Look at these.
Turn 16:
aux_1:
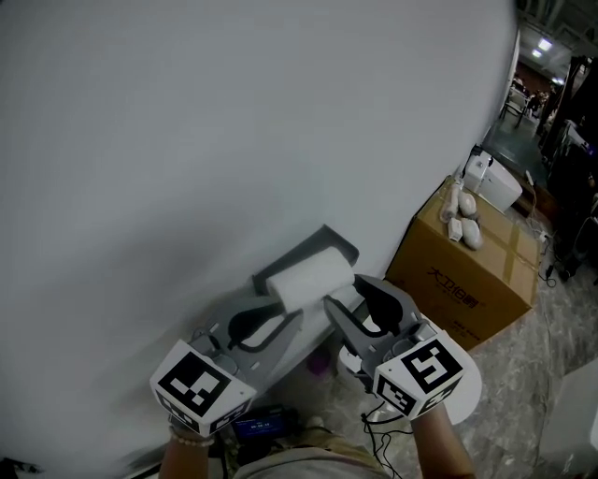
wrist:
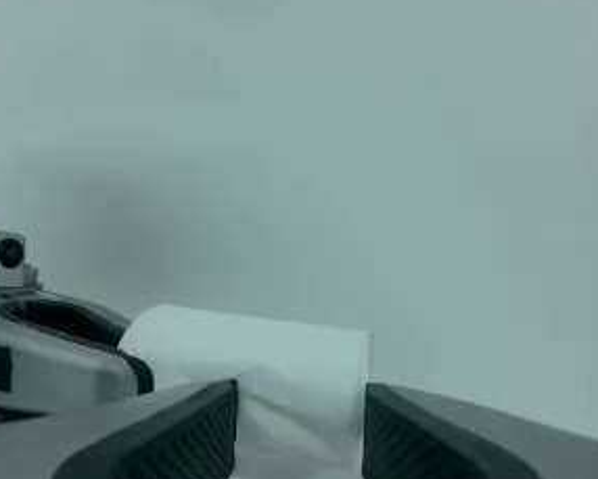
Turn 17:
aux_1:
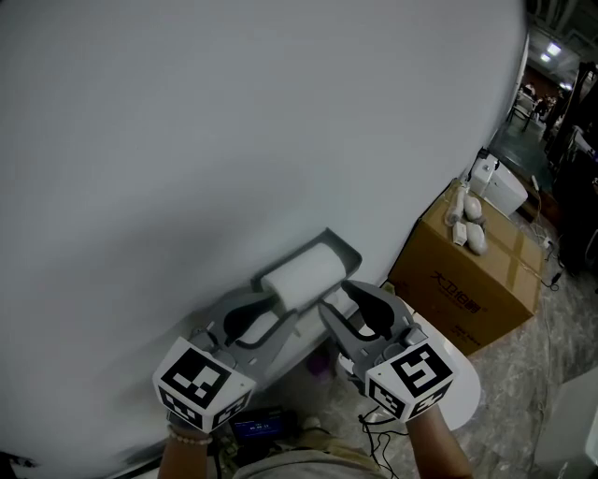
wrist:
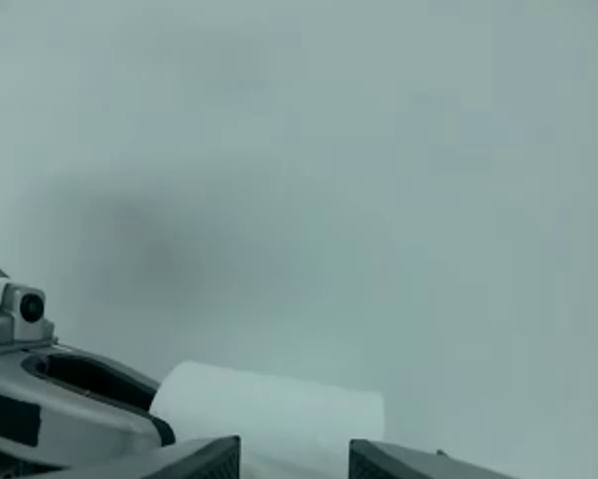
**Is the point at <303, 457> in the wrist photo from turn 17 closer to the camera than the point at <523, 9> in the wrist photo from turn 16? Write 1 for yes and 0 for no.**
1

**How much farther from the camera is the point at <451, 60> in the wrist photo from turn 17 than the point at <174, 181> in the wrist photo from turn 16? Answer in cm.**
3.5

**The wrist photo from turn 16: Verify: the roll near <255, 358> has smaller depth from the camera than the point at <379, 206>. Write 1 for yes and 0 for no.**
1

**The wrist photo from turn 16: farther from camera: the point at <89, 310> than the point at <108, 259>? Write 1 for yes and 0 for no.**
0

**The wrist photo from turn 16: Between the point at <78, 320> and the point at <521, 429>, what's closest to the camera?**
point at <521, 429>

